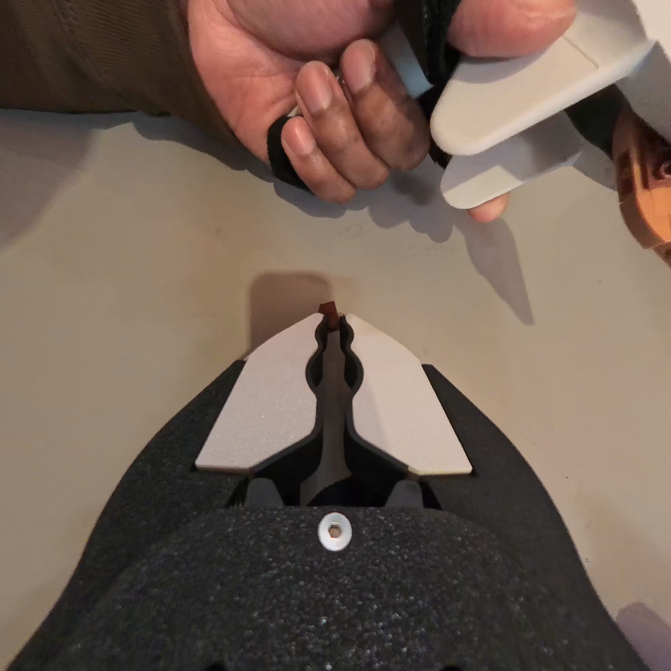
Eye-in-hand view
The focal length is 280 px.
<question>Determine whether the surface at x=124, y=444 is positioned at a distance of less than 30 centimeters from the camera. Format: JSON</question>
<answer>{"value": true}</answer>
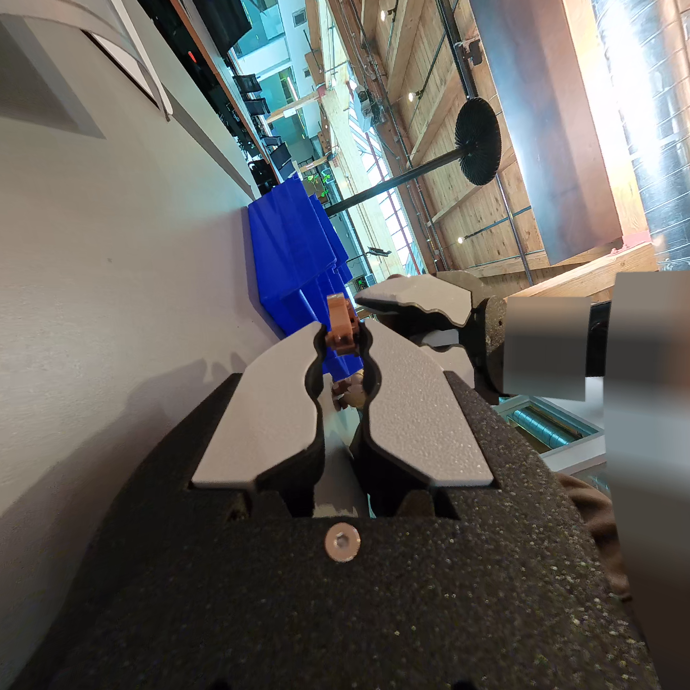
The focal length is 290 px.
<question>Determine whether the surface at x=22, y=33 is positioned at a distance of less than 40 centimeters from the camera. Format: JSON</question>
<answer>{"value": true}</answer>
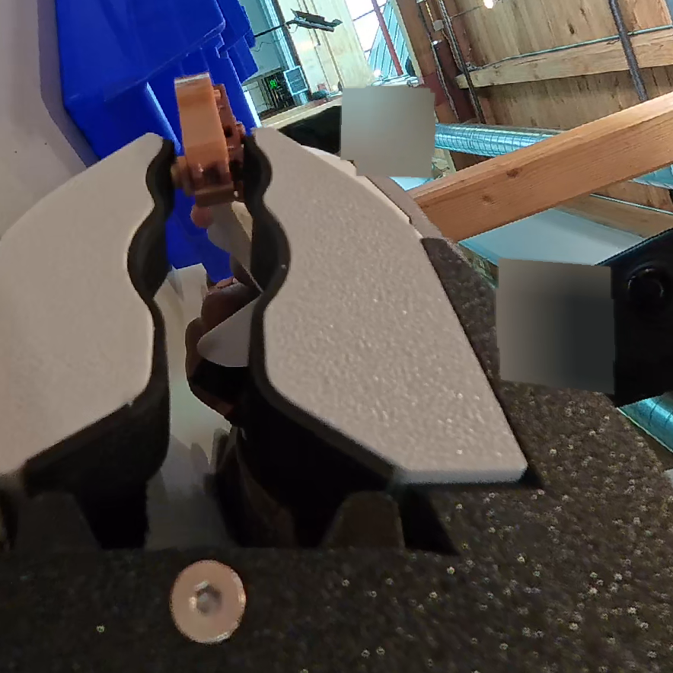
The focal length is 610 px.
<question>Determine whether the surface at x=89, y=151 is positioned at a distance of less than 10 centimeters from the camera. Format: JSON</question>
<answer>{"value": false}</answer>
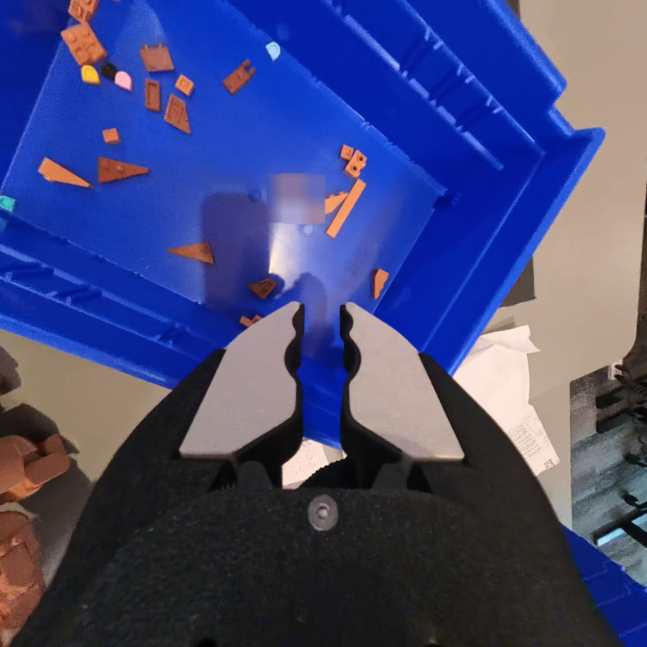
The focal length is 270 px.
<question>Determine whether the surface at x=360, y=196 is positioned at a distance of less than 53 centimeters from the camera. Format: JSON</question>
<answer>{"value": true}</answer>
